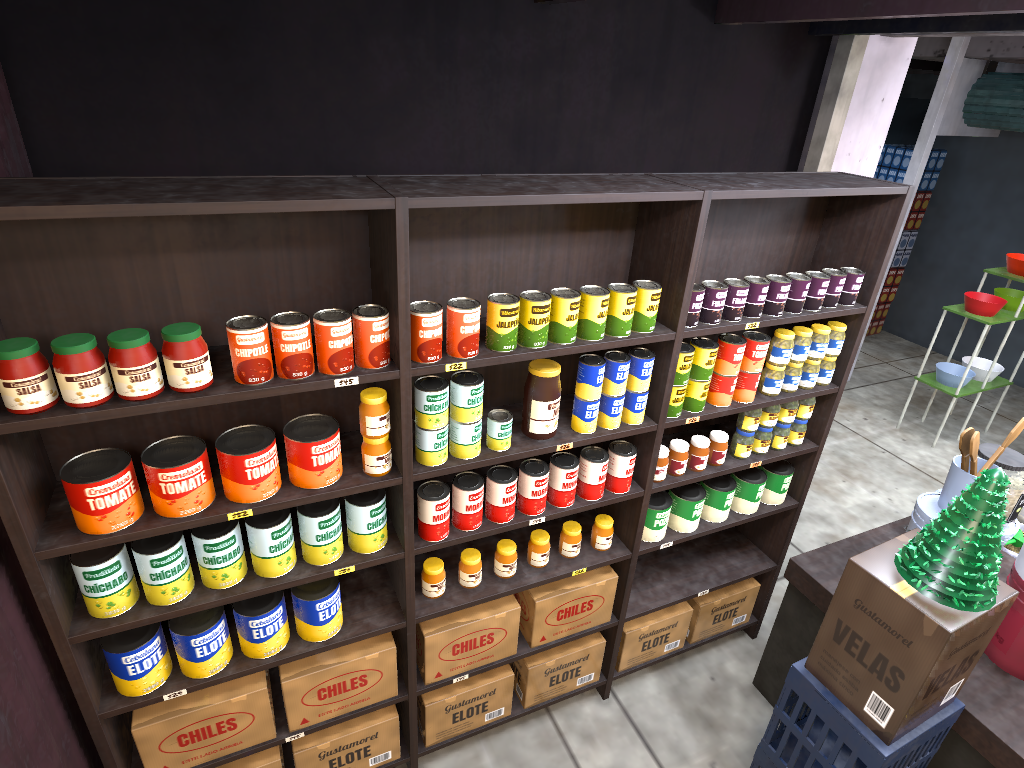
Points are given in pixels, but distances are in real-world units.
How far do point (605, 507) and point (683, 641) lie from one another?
91.6 centimetres

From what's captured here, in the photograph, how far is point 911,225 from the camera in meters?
6.681

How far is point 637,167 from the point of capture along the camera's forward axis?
321.1 cm

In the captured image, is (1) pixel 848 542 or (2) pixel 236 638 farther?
(1) pixel 848 542

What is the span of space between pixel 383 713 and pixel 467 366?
1.460 metres

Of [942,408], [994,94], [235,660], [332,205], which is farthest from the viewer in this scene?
[942,408]

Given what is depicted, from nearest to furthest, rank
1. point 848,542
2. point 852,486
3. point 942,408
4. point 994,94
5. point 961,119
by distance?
point 848,542 < point 852,486 < point 994,94 < point 961,119 < point 942,408

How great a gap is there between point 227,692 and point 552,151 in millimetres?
2599

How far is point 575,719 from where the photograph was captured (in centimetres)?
274.4

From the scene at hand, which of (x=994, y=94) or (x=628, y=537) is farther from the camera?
(x=994, y=94)

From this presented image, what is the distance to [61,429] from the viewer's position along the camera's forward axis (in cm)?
162.3

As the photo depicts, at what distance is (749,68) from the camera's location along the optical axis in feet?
10.588

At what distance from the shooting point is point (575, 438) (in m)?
2.034

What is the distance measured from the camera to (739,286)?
2.048 metres

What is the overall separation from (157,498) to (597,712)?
215.6 cm

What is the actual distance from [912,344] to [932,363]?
1.763 feet

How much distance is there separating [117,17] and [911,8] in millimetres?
2797

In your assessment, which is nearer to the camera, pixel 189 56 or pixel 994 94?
pixel 189 56

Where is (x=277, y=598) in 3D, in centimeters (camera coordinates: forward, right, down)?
(188.2, -72.5, 66.3)

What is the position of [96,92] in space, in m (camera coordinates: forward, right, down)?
(2.160, -1.474, -1.034)

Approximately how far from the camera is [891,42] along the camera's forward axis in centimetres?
335.5

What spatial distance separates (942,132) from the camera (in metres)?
5.112

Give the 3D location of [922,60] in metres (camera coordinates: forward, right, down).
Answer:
(5.503, 3.709, -2.923)
